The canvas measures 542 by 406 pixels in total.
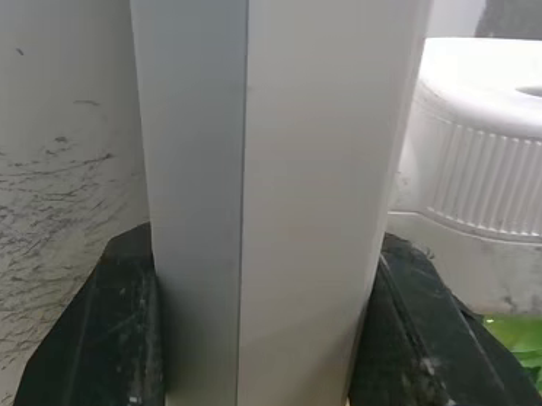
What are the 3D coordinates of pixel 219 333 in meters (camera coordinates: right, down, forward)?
(-0.007, 0.016, 0.072)

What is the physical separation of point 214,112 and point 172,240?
17mm

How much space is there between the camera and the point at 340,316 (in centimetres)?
7.3

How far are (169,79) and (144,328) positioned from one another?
28 mm

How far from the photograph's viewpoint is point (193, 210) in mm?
65

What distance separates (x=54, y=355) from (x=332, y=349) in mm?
35

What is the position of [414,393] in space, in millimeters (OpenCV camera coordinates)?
(15, 20, 63)

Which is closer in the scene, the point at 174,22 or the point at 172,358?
the point at 174,22

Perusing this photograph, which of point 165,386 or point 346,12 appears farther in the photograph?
point 165,386

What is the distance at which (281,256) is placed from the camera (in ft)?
0.22

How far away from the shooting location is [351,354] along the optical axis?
7.8cm

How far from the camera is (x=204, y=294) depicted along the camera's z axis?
2.75 inches

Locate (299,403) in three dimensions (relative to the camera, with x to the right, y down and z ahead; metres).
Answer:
(0.004, 0.028, 0.080)

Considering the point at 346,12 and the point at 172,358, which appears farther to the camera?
the point at 172,358

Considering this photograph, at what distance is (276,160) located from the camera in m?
0.06

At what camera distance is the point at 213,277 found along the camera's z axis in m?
0.07

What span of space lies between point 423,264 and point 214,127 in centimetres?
3.6

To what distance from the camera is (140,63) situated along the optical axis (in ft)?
0.20

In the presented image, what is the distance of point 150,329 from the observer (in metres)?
0.07

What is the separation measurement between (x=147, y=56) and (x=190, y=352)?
39mm
